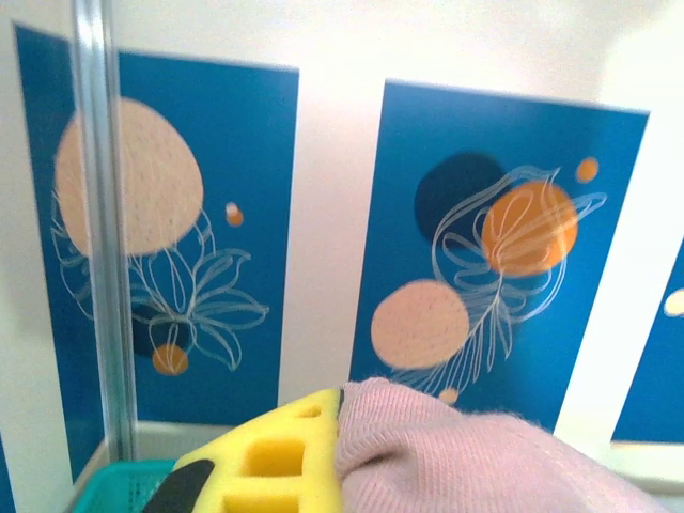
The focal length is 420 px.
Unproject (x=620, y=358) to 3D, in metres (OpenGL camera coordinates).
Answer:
(0.515, -0.190, -0.772)

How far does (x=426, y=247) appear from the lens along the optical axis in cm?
68.1

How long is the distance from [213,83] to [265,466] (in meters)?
0.607

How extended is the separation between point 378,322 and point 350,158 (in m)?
0.277

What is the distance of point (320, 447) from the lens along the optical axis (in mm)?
69

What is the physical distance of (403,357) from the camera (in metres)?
0.742

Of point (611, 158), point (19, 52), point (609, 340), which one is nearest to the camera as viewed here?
point (19, 52)

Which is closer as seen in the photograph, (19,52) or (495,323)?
(19,52)

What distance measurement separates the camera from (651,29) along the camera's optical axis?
1.972 ft

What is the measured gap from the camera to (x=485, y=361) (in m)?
0.755

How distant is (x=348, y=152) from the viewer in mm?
627

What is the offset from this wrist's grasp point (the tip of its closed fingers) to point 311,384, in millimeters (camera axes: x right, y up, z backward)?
(-57, -193, -653)

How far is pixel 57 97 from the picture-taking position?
509mm

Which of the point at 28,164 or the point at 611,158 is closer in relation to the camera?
the point at 28,164

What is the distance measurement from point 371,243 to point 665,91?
0.499 metres

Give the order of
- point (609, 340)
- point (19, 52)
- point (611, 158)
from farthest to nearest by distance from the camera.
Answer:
point (609, 340) → point (611, 158) → point (19, 52)

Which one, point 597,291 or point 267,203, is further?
point 597,291

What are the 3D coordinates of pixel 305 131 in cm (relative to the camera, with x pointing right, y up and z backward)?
(-5.5, 18.1, -61.4)

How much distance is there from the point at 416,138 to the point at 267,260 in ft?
0.972

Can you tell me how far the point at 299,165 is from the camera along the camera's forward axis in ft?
2.062

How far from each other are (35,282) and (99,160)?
189 mm

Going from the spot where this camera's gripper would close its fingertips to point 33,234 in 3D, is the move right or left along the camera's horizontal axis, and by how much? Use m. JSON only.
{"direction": "left", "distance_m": 0.362}

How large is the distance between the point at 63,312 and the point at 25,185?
0.592 ft

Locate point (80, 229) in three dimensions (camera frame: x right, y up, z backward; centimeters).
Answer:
(-36.7, 3.7, -58.4)

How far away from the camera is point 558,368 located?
0.769m

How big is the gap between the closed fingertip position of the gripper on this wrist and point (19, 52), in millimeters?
550

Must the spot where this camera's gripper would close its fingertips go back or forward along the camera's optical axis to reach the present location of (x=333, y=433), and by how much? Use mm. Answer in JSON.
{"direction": "back", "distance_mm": 22}
